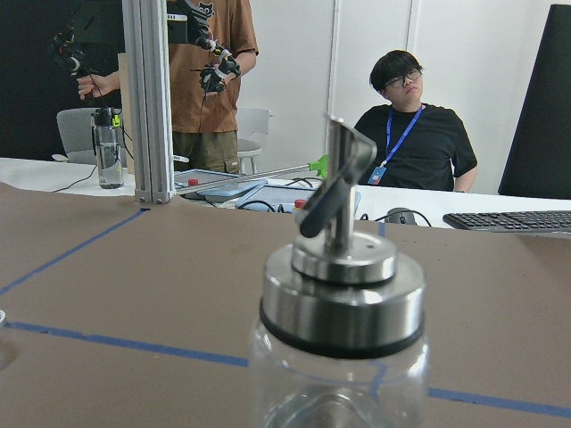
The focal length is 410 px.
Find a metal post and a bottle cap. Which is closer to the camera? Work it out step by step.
Metal post: pixel (148, 97), depth ≈ 67.6 cm
Bottle cap: pixel (344, 286), depth ≈ 11.6 cm
Comparison: 11.6 < 67.6
Closer to the camera: bottle cap
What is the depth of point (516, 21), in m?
2.189
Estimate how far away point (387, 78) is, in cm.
167.9
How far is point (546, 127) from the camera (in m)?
0.694
